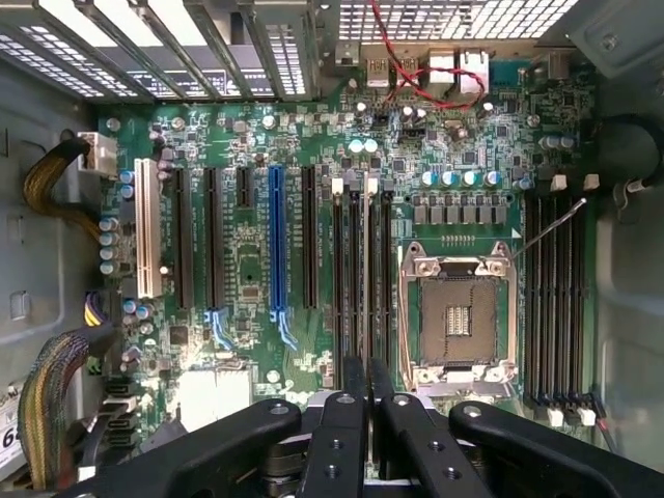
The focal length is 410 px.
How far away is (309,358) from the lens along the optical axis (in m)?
0.264

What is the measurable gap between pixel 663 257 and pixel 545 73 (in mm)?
127

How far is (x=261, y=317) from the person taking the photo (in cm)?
26.3

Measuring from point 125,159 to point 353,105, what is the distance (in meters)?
0.149

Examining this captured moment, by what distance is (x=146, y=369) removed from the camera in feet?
0.864

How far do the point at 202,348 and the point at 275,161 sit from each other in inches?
5.08

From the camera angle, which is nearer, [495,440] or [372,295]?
[495,440]

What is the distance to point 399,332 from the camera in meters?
0.263

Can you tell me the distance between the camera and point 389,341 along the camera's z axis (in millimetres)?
263

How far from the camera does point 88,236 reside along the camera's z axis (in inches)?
9.97

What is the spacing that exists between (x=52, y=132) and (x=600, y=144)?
330 mm

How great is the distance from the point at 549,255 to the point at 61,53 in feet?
0.952

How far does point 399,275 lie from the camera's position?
0.853 feet

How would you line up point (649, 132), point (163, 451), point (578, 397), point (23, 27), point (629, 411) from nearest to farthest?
1. point (163, 451)
2. point (23, 27)
3. point (649, 132)
4. point (629, 411)
5. point (578, 397)

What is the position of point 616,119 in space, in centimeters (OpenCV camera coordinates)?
(16.7, -7.9, 23.6)

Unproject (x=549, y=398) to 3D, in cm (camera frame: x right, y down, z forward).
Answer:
(14.3, 9.5, 26.5)

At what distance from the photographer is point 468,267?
26.2 centimetres

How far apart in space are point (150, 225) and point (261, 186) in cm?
7.1

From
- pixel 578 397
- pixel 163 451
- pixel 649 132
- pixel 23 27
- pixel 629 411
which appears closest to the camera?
pixel 163 451

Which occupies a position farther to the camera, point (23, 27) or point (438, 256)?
point (438, 256)

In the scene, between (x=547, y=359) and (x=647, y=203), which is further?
(x=547, y=359)

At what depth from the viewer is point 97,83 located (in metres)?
0.224

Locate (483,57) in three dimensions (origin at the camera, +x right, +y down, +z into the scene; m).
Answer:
(0.086, -0.110, 0.228)
